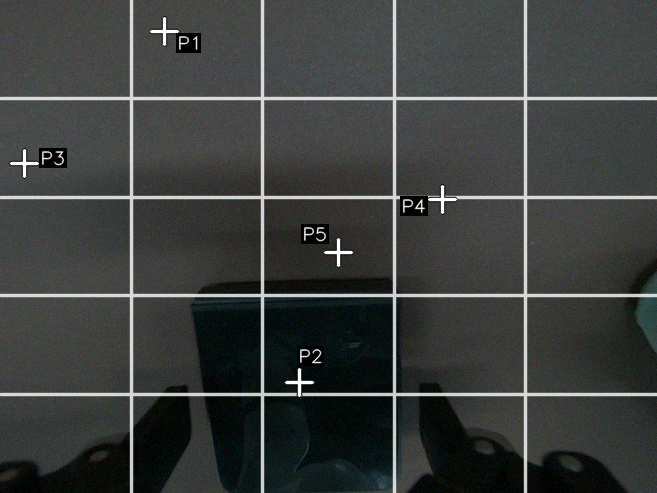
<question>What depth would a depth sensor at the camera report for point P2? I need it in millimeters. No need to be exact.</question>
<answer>Relative to the camera, point P2 sits at a depth of 134 mm.</answer>
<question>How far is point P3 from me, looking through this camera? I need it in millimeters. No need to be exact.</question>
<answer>The distance from the camera to point P3 is 135 mm.</answer>
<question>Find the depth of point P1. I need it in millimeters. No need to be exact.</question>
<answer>Point P1 lies at roughly 123 mm from the camera.</answer>
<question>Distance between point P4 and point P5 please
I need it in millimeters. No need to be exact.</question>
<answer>The 3D distance between point P4 and point P5 comes to 40 mm.</answer>
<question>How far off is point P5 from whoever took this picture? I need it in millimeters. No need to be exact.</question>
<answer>In this image, the depth of point P5 is roughly 141 mm.</answer>
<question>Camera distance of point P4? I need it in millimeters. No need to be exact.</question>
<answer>From the viewpoint of this photo, point P4 is 136 mm away.</answer>
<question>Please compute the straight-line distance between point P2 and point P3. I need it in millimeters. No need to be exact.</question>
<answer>The distance of point P2 from point P3 is about 120 mm.</answer>
